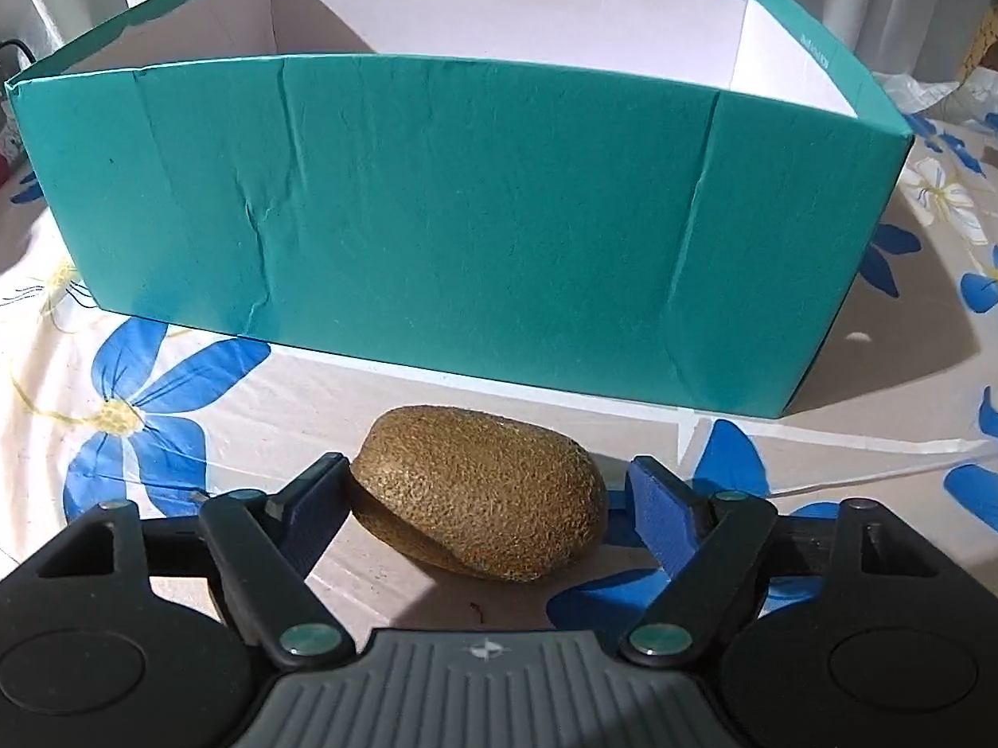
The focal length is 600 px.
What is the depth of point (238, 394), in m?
0.20
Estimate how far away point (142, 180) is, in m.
0.16
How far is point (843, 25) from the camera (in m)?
0.41
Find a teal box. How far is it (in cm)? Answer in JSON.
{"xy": [533, 164], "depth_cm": 14.0}
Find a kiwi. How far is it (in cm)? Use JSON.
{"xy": [467, 491], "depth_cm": 13.5}
